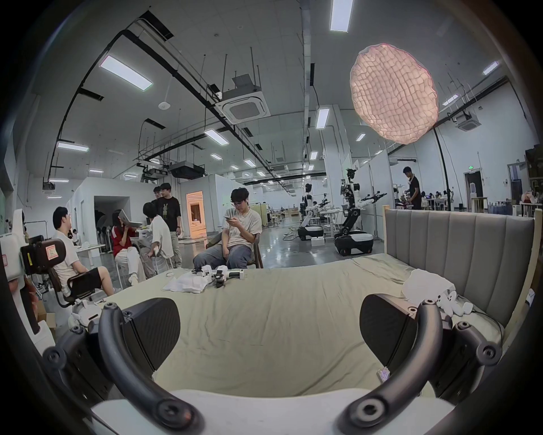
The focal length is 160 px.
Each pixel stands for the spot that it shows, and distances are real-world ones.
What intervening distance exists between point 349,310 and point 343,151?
6428 millimetres

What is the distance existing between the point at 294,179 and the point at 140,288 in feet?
25.467

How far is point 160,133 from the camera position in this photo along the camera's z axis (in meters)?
5.650

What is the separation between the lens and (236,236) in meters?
1.798

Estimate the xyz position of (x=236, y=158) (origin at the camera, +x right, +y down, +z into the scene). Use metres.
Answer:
(-1.860, -3.156, 8.014)

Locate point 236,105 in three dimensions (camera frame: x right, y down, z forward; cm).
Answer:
(-76.8, -244.0, 288.6)

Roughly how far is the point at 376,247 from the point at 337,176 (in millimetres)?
3818

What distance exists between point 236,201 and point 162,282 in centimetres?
116.8

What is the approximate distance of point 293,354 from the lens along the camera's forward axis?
37.9cm

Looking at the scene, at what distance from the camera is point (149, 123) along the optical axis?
186.57 inches

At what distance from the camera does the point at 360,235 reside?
253.0 centimetres

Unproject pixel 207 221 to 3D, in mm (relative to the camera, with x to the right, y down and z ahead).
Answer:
(-3129, 179, 7434)

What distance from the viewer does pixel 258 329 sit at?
52.2 cm

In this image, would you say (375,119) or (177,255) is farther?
(177,255)

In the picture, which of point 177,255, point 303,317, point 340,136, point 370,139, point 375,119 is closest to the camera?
point 303,317

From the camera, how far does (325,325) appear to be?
0.494 meters

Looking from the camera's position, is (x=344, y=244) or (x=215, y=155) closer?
(x=344, y=244)

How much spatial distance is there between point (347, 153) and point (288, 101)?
10.063 feet

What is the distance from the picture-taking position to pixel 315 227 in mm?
4219

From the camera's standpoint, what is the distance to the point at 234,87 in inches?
165.65

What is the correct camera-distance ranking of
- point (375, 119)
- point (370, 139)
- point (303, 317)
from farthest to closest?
1. point (370, 139)
2. point (375, 119)
3. point (303, 317)

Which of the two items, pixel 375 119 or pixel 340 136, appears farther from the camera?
pixel 340 136

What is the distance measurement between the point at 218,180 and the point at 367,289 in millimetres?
7803
